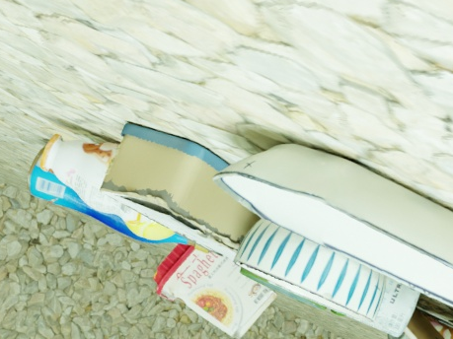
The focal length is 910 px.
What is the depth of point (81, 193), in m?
1.002
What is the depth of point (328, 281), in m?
0.650
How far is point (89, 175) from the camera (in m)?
0.779
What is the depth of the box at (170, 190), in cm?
71.9
